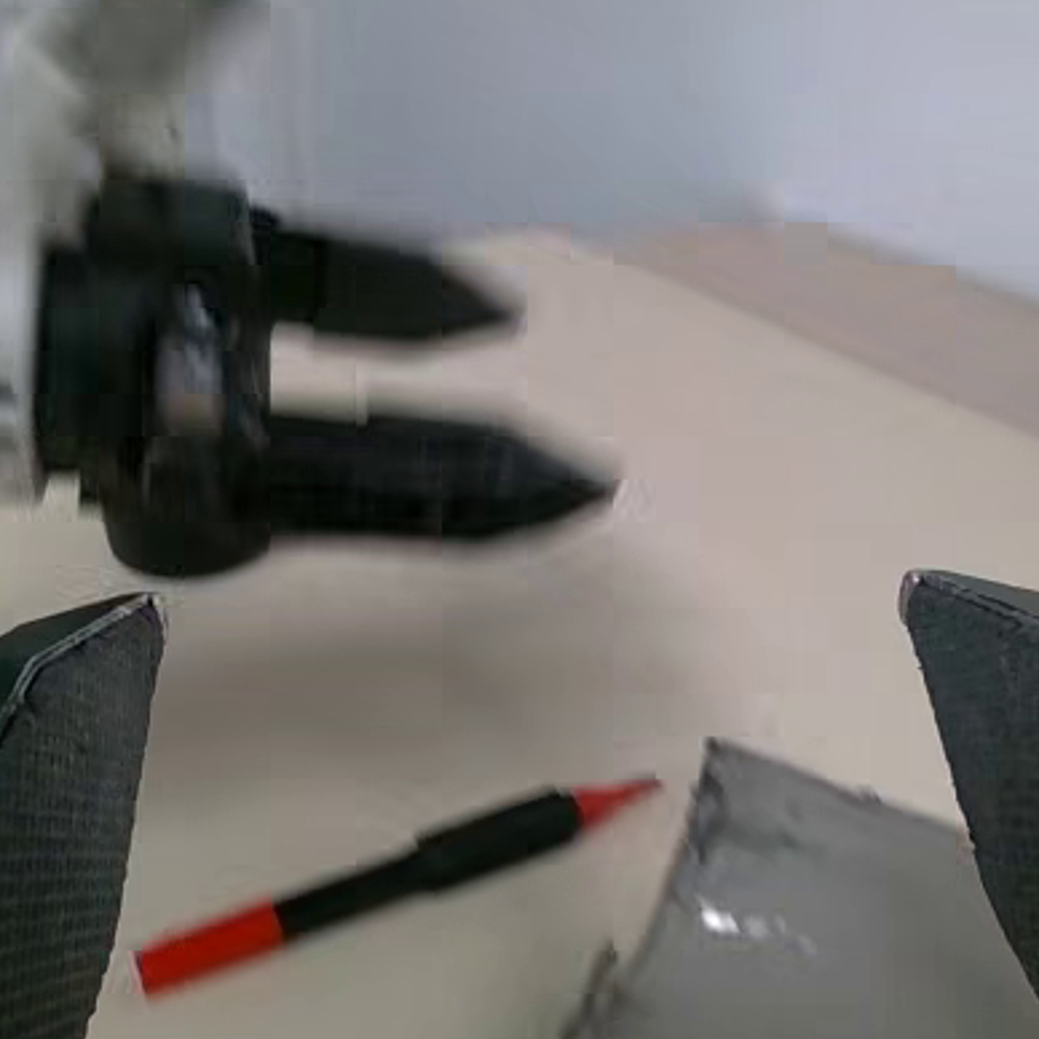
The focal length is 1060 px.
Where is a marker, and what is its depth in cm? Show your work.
Position in the image: (389, 876)
Edge pixels: (134, 970), (656, 782)
Size in pixels = sqrt((656 - 134)**2 + (970 - 782)**2) = 555 px
Real size ~ 13.6 cm
Distance = focal length * real size / size in pixels = 1060 * 13.6 / 555 = 26.0 cm
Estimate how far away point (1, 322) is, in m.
0.176
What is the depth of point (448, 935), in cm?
23.8
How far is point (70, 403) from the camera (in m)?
0.186
